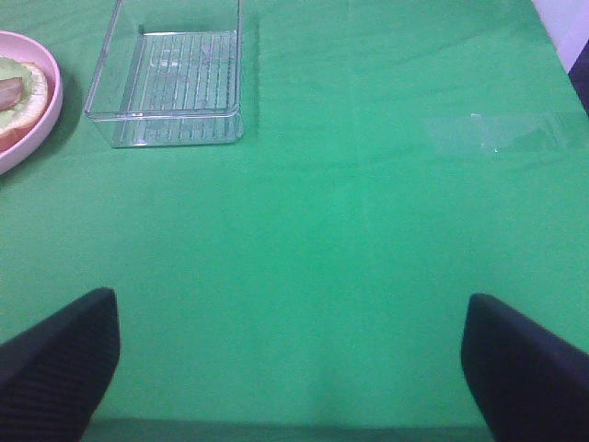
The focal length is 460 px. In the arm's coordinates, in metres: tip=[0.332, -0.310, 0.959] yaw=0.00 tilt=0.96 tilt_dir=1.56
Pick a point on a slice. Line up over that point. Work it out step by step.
Slice: at (19, 119)
Spot straight below the gripper: (285, 441)
Gap right in the image ≈ -0.241 m
Gap up in the image ≈ 0.265 m
Image right, in the arm's axes = (cos(yaw), sin(yaw)) = (cos(0.00), sin(0.00)) = (1.000, 0.000)
Image up, in the arm's axes = (-sin(yaw), cos(yaw)) = (0.000, 1.000)
Move = gap right * image right + gap up * image up = -0.241 * (1.000, 0.000) + 0.265 * (0.000, 1.000) = (-0.241, 0.265) m
Goal = tip + move = (0.332, -0.310) + (-0.241, 0.265) = (0.091, -0.045) m
Length of the move = sqrt((-0.241)^2 + 0.265^2) = 0.358 m
Lined up to begin with (within 0.02 m)? 0.358 >= 0.02, so no
